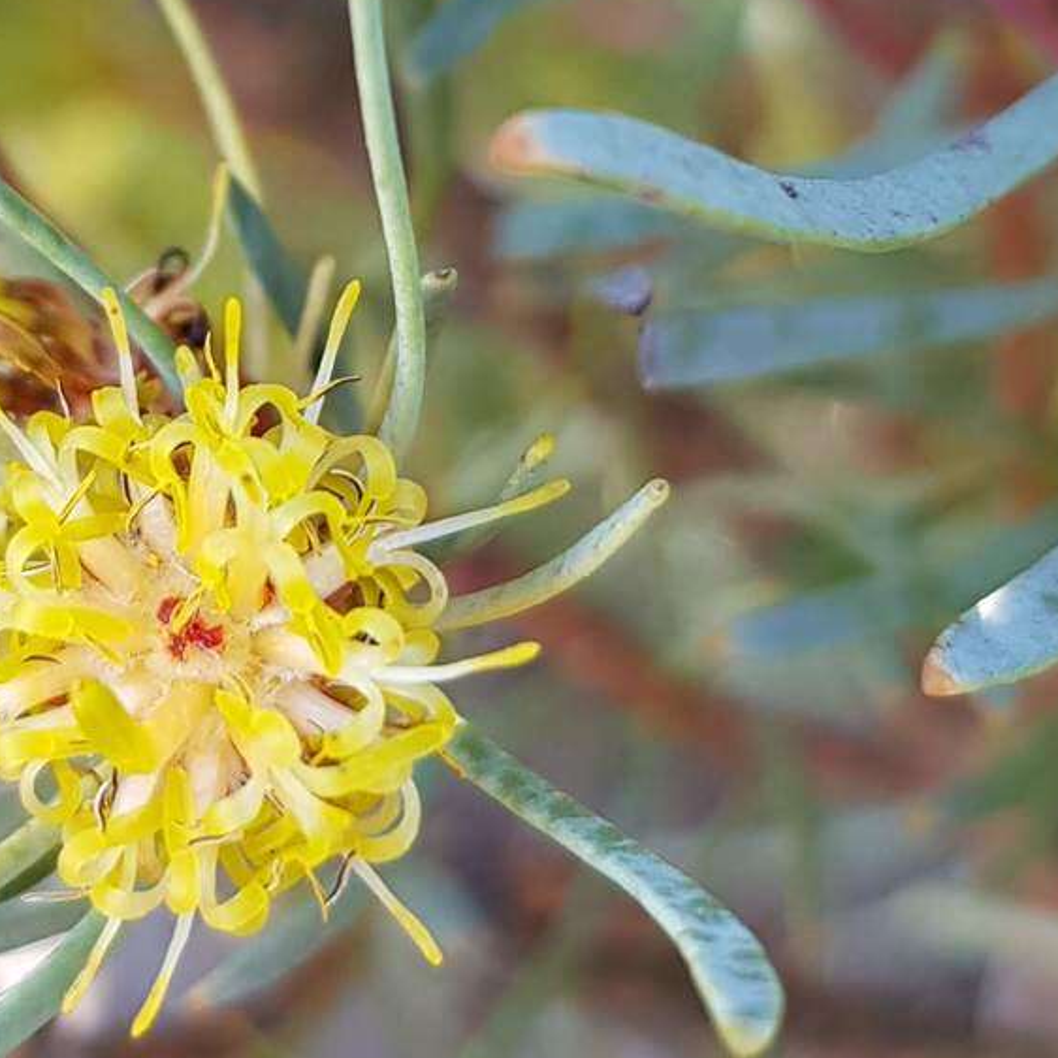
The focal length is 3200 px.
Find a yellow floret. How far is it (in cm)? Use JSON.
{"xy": [194, 652], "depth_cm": 12.1}
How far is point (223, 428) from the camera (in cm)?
12.4
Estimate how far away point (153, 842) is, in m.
0.122
